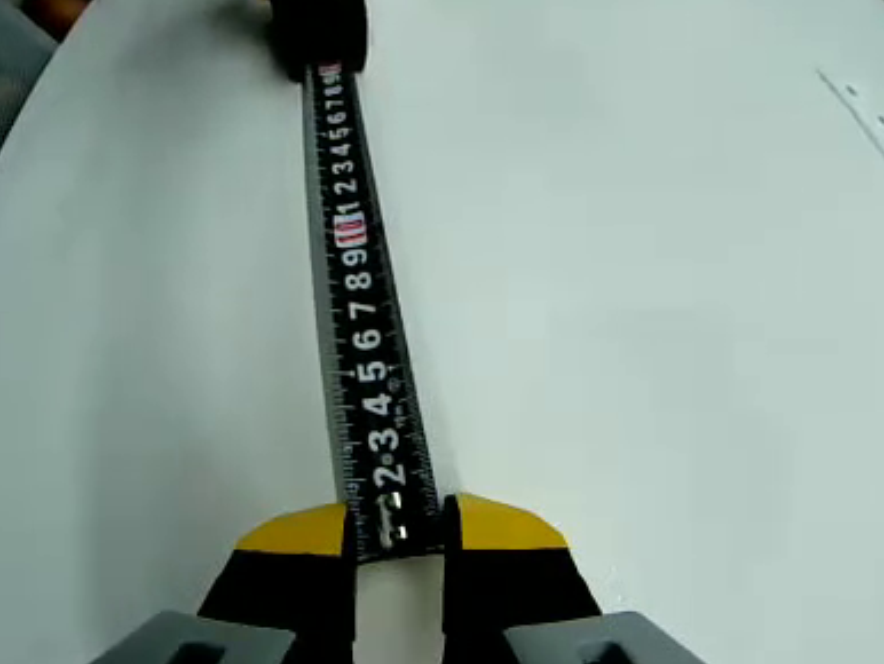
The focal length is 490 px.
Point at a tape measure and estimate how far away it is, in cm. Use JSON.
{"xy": [381, 452], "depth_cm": 12.2}
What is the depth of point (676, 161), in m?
0.19
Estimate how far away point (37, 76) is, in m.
0.29
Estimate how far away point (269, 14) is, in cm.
27.1
